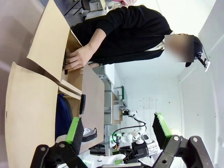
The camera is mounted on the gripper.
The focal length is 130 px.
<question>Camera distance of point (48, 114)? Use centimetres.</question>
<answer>33.5 centimetres</answer>
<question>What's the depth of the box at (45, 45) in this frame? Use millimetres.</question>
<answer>306 millimetres</answer>
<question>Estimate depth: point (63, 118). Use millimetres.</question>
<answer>403 millimetres</answer>
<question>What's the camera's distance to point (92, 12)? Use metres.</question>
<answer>2.405 metres</answer>
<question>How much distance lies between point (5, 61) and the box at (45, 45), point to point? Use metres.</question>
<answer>0.132 metres</answer>
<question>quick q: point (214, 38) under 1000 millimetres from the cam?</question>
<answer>no</answer>
